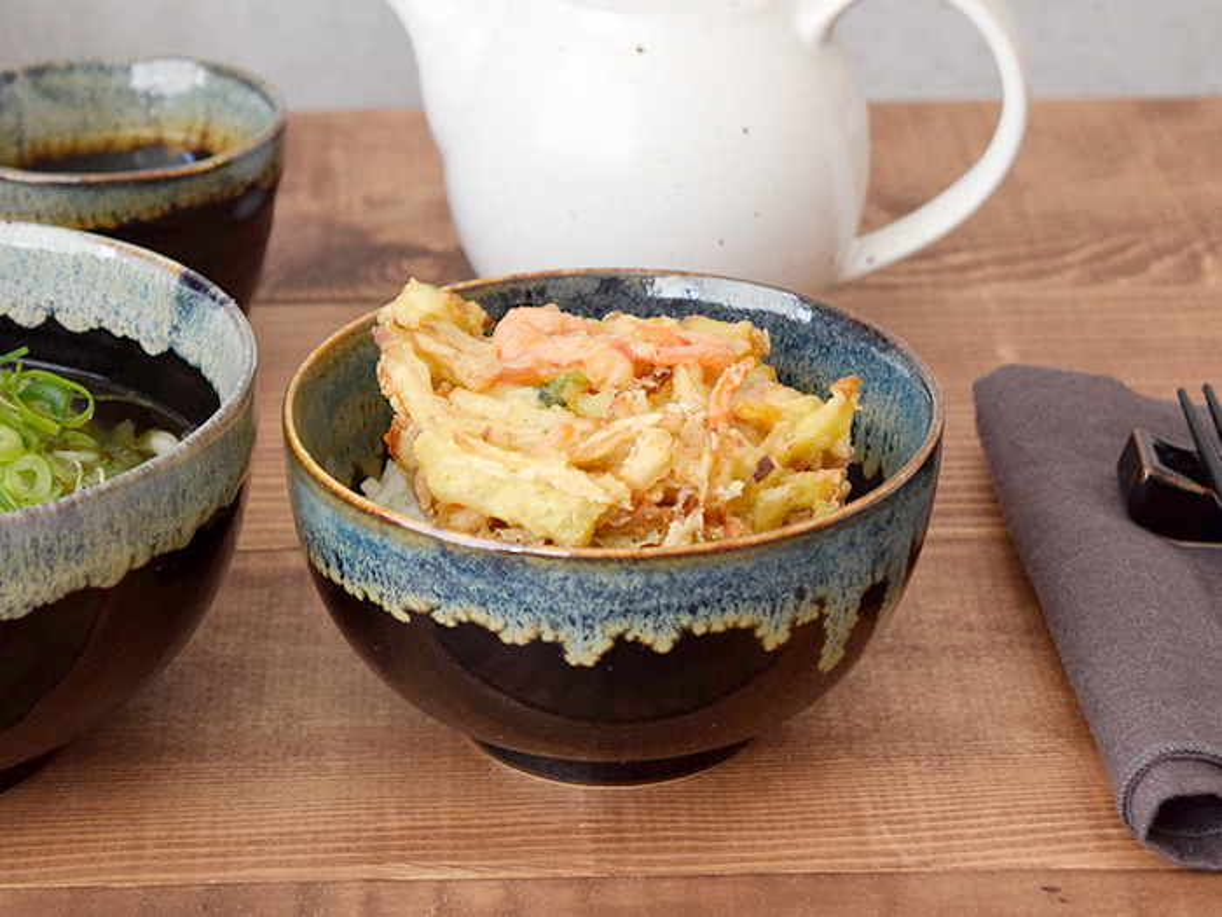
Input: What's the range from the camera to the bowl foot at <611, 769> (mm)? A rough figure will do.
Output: 461 millimeters
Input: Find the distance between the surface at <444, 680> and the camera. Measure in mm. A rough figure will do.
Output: 435 millimeters
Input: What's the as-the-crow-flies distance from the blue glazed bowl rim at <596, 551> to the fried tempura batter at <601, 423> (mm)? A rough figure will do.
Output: 58 millimeters
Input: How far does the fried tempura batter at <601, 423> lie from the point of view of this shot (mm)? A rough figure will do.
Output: 463 millimeters
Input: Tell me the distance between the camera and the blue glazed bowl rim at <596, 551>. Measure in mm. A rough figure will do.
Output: 410 millimeters
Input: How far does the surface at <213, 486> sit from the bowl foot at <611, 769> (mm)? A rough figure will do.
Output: 103 millimeters
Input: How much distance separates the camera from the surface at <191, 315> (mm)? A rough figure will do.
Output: 489 millimeters
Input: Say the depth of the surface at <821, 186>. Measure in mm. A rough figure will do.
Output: 609 millimeters
